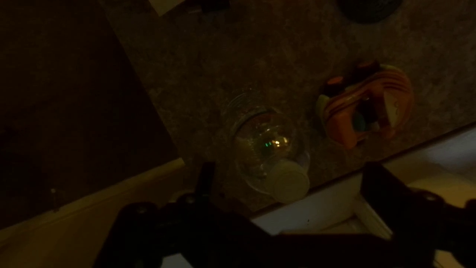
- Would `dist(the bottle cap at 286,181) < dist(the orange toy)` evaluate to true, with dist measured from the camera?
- Yes.
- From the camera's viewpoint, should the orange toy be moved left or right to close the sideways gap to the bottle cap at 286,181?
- Left.
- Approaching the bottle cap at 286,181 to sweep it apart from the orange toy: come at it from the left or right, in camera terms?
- Right.
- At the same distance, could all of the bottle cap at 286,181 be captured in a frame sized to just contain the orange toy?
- Yes.
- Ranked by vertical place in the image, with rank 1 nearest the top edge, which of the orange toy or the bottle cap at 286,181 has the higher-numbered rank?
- The bottle cap.
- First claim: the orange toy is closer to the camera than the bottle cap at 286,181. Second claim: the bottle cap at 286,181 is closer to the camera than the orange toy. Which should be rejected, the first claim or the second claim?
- The first claim.
